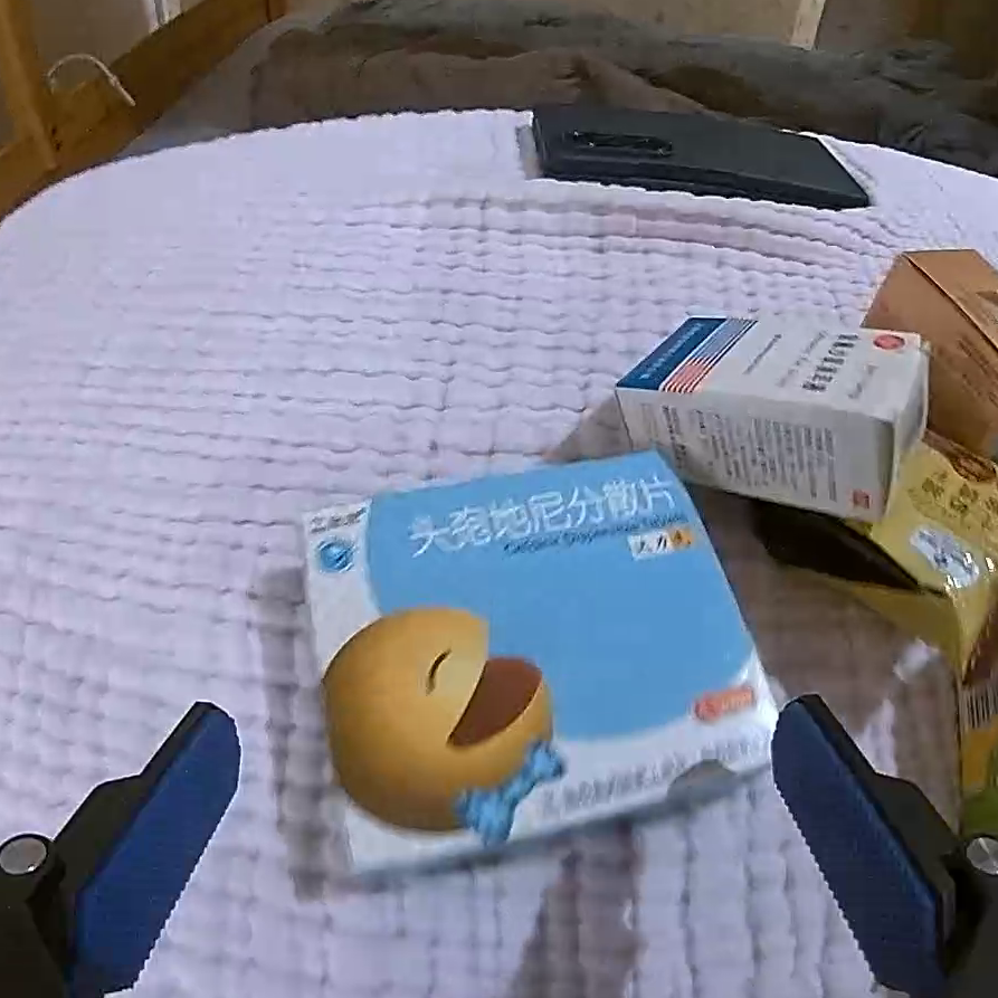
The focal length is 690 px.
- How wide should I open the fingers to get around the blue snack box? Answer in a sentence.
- Width-wise, the blue snack box comes in at 86 mm.
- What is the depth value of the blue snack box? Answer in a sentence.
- Looking through the camera, the blue snack box is about 131 mm away.
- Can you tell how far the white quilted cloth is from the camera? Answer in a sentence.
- In this image, the depth of the white quilted cloth is roughly 206 mm.
